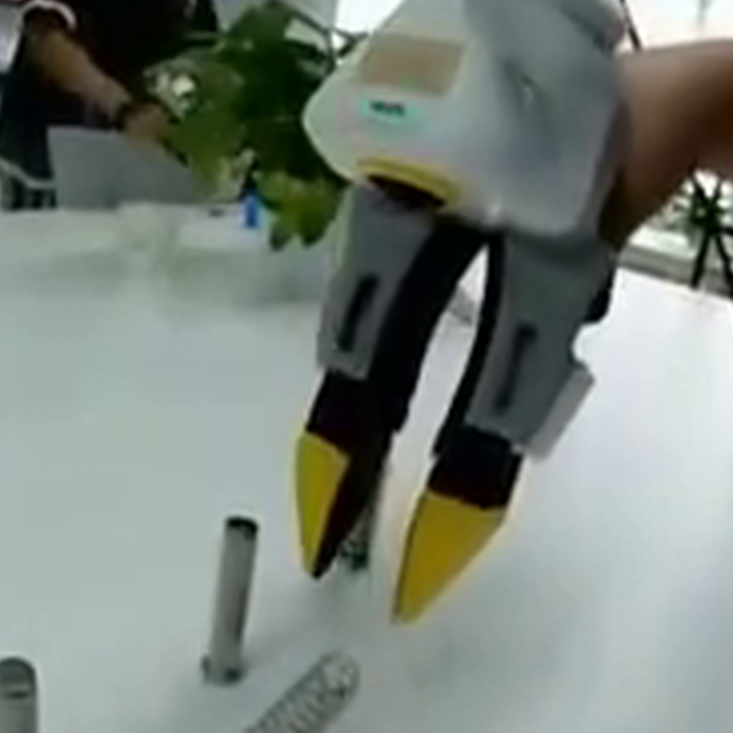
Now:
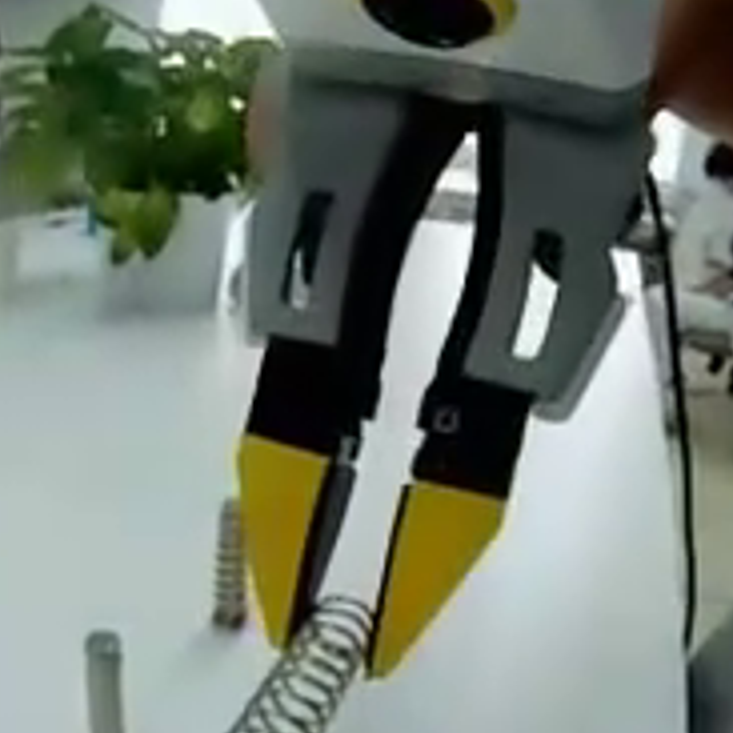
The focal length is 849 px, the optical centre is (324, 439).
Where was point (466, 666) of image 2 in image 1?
[577, 628]
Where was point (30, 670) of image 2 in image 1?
[156, 570]
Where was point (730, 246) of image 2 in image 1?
out of view
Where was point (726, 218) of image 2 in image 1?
out of view
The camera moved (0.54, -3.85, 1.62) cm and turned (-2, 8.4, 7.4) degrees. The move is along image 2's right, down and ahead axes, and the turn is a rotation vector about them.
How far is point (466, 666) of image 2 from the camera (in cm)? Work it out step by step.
In image 1: (577, 628)
Lens distortion: too large to triangulate
Estimated depth ≈ 34.4 cm
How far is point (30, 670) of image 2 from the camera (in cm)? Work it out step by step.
In image 1: (156, 570)
Lens distortion: too large to triangulate
Estimated depth ≈ 31.5 cm
